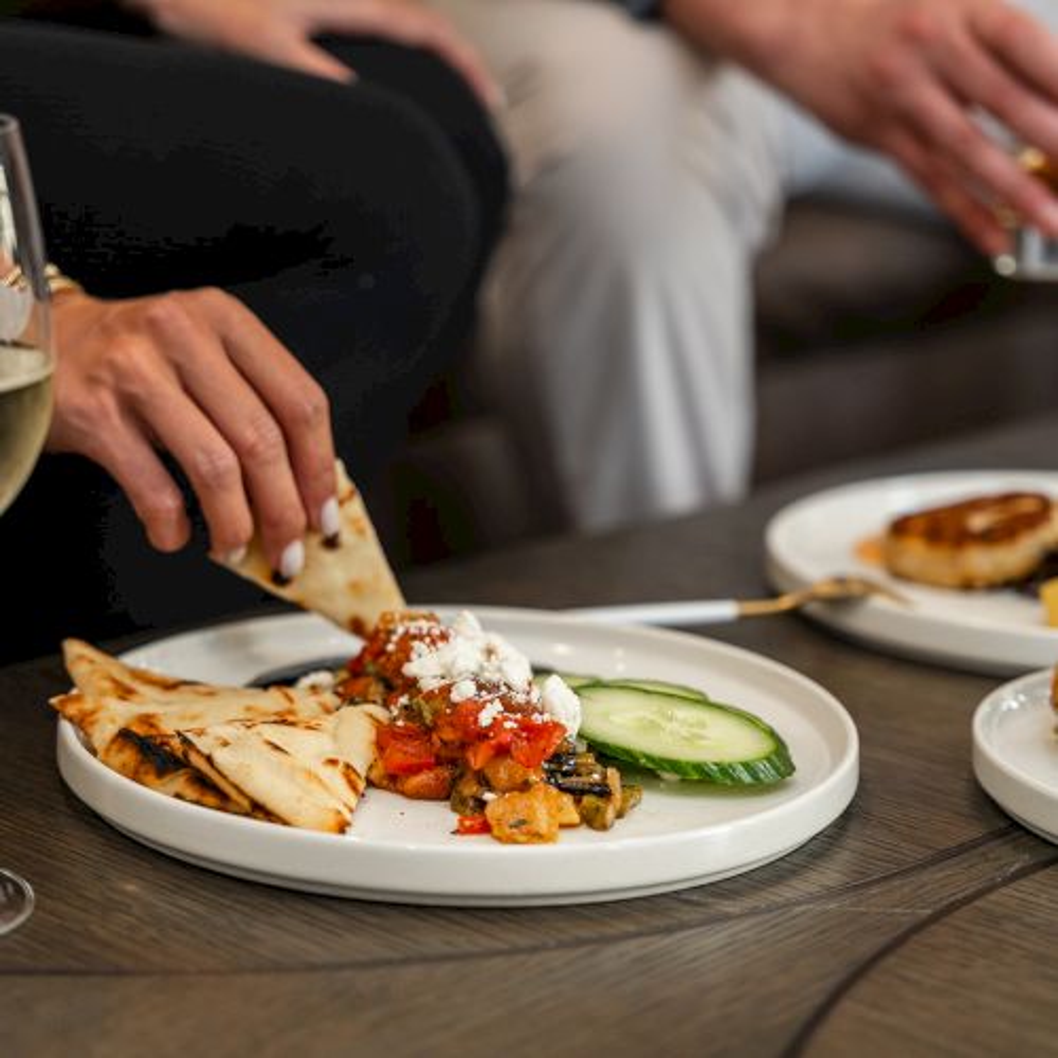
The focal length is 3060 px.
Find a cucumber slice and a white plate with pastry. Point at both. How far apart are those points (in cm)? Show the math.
Cucumber slice: at (682, 735), depth ≈ 89.6 cm
White plate with pastry: at (477, 862), depth ≈ 81.8 cm
Difference in the image plane ≈ 6.6 cm
Depth difference = 89.6 - 81.8 = 7.8 cm
Total distance = √(difference in the image plane² + depth difference²) = √(6.6² + 7.8²) = 10.2 cm
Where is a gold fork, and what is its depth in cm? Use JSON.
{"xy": [741, 606], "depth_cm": 110.1}
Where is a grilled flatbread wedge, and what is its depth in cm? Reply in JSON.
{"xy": [163, 712], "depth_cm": 91.1}
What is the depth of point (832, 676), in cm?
104.2
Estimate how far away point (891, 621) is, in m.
1.06
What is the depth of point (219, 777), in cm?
85.6
